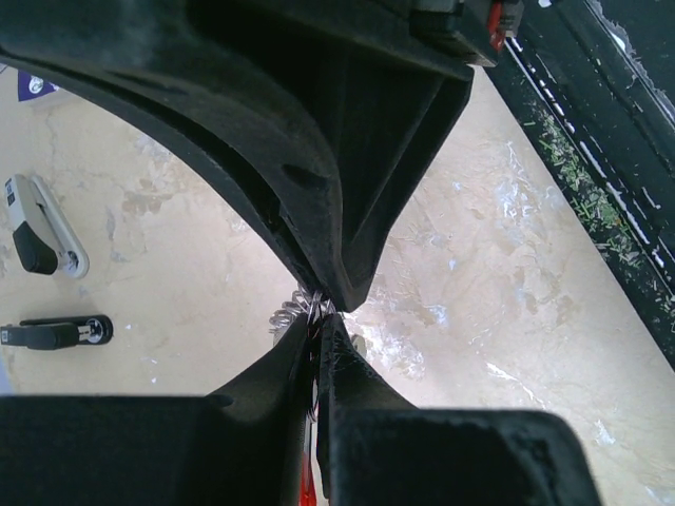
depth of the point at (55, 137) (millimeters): 532
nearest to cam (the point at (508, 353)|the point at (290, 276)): point at (508, 353)
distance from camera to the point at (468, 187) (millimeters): 369
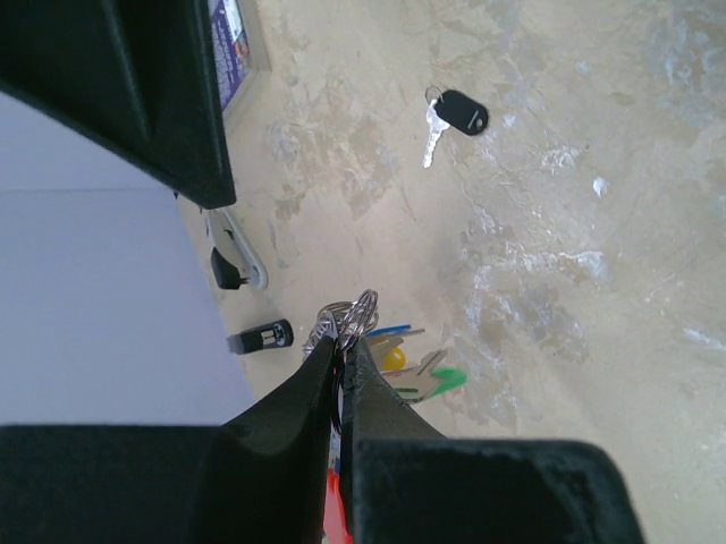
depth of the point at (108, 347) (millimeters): 656
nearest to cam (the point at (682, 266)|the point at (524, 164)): point at (682, 266)
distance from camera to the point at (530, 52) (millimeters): 282
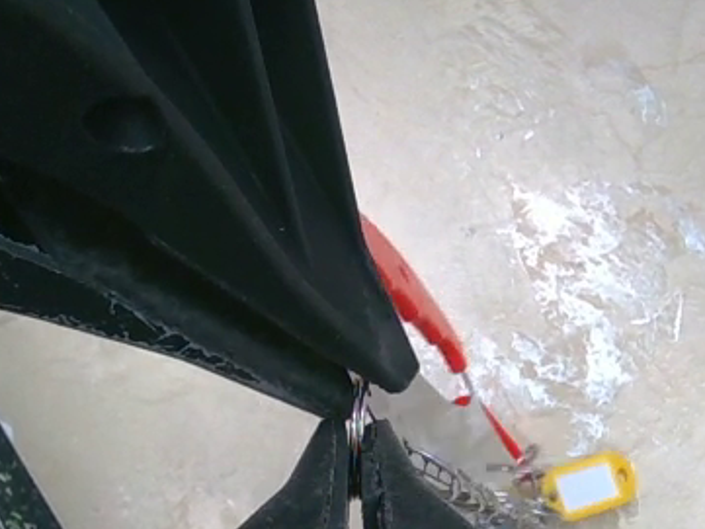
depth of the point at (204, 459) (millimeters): 350
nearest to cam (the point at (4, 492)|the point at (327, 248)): point at (327, 248)
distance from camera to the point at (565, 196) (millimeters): 367
